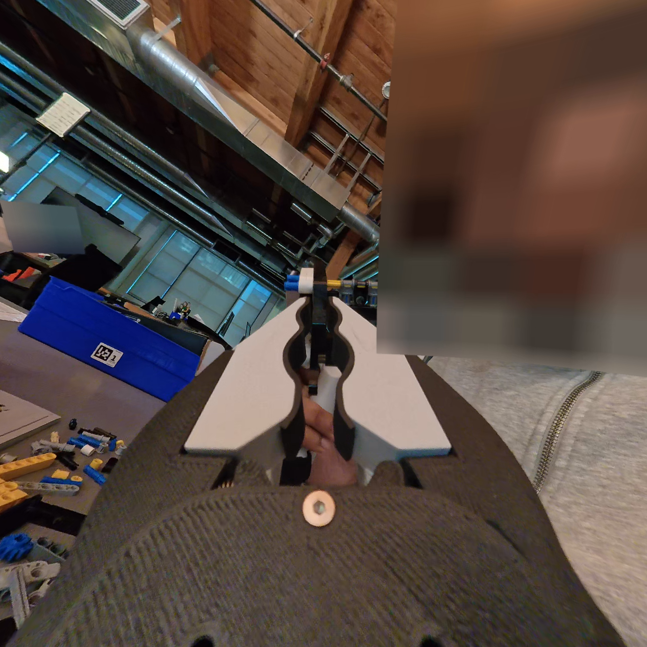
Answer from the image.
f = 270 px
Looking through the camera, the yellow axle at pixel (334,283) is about 6 inches away.
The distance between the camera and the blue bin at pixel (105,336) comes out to 19 inches.
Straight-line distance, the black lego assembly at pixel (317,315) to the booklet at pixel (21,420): 12 inches.
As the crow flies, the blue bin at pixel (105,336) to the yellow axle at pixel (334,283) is 20 inches.
